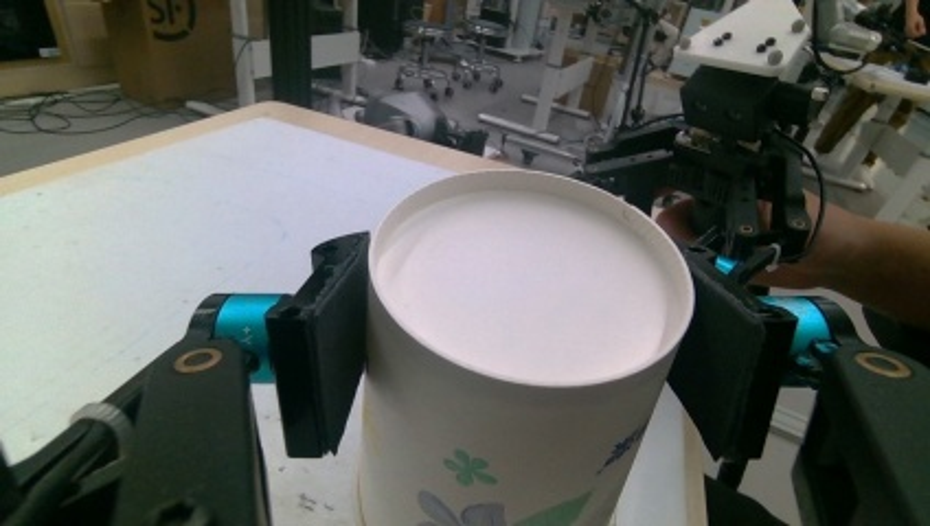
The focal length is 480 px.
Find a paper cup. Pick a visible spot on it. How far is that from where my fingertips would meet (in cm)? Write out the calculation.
Where the fingertips would meet: at (505, 293), depth ≈ 11.4 cm
Paper cup: at (531, 301), depth ≈ 7.1 cm
Forward = object depth − fingertip depth = 7.1 − 11.4 = -4.3 cm
Right of the fingertips ≈ 0.0 cm
Down from the fingertips ≈ -0.2 cm
Distance = √(forward² + right² + down²) = √((-4.3)² + 0.0² + (-0.2)²) = 4.3 cm
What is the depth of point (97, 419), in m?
0.061
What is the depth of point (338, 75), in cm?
278.2
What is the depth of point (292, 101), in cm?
133.9
